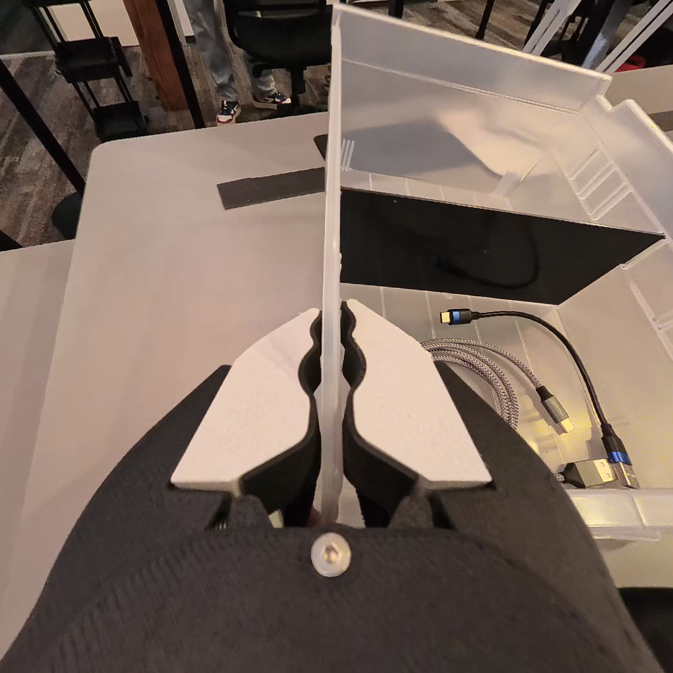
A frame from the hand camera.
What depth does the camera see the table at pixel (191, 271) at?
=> It's roughly 28.2 centimetres from the lens.
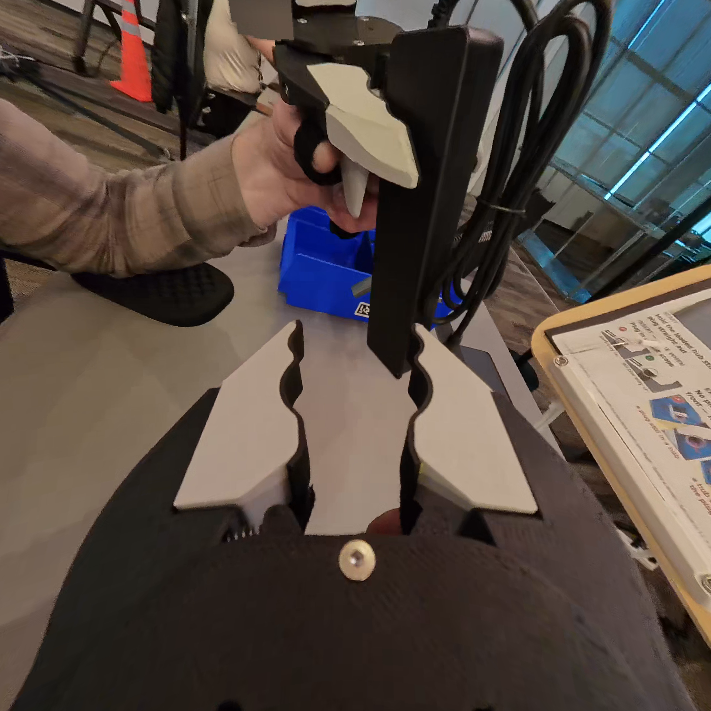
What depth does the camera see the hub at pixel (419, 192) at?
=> It's roughly 13.8 centimetres from the lens.
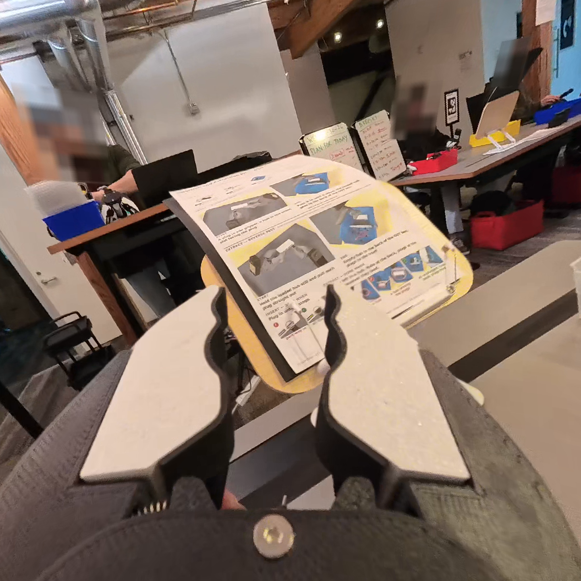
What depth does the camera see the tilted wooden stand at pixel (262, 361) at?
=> It's roughly 37.3 centimetres from the lens.
